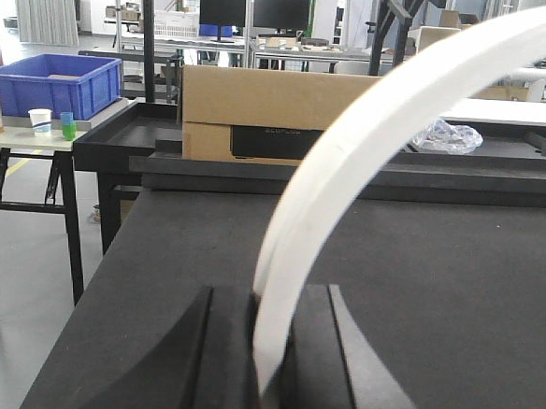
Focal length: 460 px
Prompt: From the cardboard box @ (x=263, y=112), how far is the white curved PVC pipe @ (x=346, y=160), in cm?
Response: 95.8 cm.

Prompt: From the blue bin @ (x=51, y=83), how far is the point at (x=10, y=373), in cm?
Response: 92.7 cm.

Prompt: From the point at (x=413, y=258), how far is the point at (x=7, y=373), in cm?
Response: 130.7 cm.

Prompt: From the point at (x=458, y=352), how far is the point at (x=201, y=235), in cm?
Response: 47.5 cm.

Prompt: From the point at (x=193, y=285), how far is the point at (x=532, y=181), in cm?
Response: 82.5 cm.

